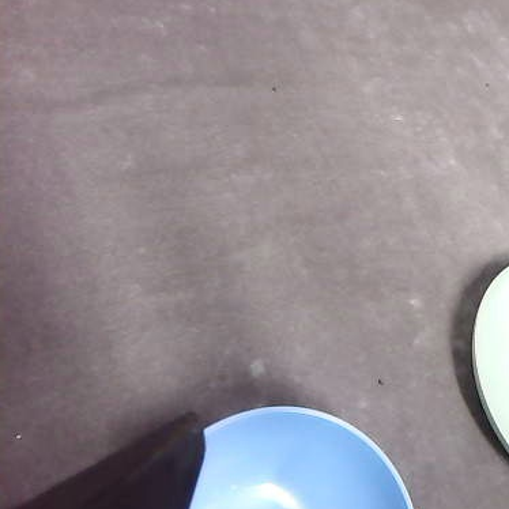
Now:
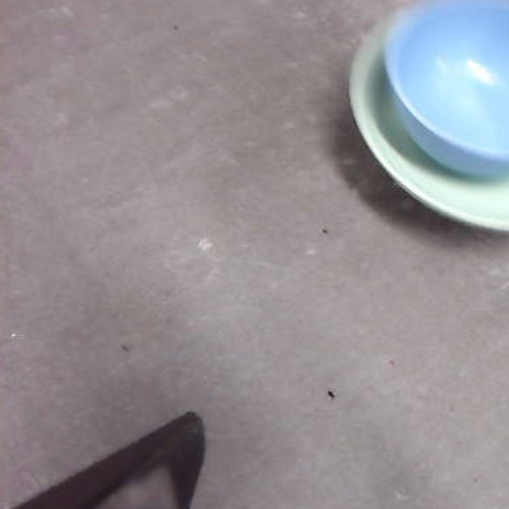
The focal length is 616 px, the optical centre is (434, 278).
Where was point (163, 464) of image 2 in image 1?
on the gripper
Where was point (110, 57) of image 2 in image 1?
[199, 105]
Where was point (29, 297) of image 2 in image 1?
[49, 388]
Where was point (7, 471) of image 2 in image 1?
out of view
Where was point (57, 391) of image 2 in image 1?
out of view
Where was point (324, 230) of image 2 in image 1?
[380, 382]
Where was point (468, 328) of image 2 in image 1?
out of view
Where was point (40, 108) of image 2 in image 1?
[109, 142]
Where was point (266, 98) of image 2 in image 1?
[349, 206]
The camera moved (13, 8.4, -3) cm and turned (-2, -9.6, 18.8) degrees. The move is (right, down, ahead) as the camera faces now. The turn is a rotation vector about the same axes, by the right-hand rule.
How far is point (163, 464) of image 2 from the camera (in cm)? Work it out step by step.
Match in image 1: it moves with the camera, so can't triangulate
Estimated depth: about 10.5 cm
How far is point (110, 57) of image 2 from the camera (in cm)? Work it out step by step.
Match in image 1: (199, 105)
Lens distortion: small
Corrected for the turn = (199, 105) rotated by (2, 9.6, -18.8) degrees = (264, 157)
Shift in x = 264 - 110 = 154 px
Pixels from centre = 264 - 434 = -170 px
Depth = (focal length * move right - pixels from centre * move ahead) / shift = (616 * 13 - (-170) * (-3)) / 154 = (8008 - 510) / 154 = 7498 / 154 = 48.7 cm
